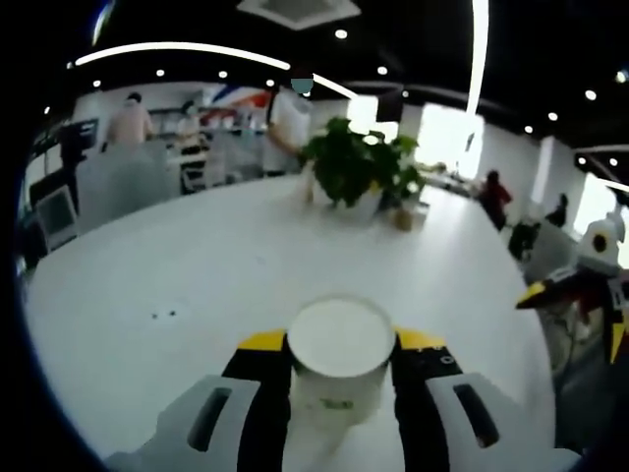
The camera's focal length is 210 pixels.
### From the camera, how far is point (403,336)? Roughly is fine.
It's roughly 9 cm from the lens.

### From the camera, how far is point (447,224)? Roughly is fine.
It's roughly 76 cm from the lens.

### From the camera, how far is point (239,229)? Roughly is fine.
It's roughly 49 cm from the lens.

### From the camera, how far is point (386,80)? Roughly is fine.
It's roughly 357 cm from the lens.

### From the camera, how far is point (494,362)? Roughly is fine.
It's roughly 21 cm from the lens.

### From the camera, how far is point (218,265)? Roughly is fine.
It's roughly 35 cm from the lens.

